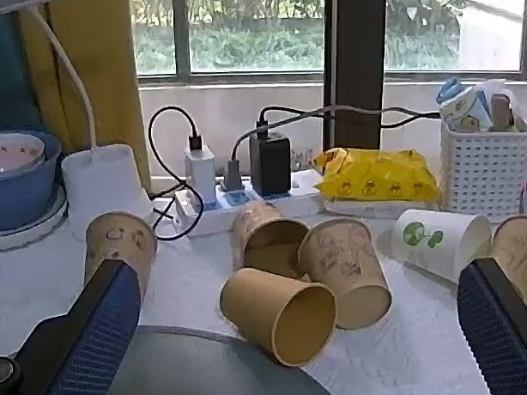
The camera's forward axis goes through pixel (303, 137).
With axes x right, y down, z forward, give the vector in metres that goes from the camera to the desk lamp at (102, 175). (-0.228, 0.061, 0.592)
